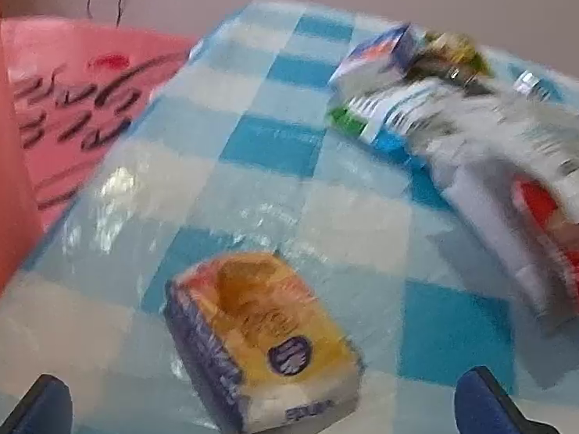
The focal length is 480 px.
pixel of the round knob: No round knob in view
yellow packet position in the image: column 266, row 339
